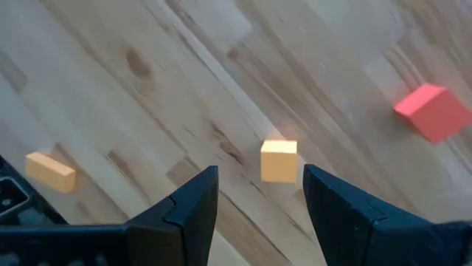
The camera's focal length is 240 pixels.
- the orange brick at 45,169 lateral offset from the gripper axis: left by 10in
- TCP correction for the red block: right by 5in and up by 1in
- TCP approach offset of the pale orange cube at 277,150: 4in
- the pale orange cube at 277,150 lateral side relative to the gripper: right
- camera range to the red block: 7in
- depth of the orange brick at 45,169: 12in
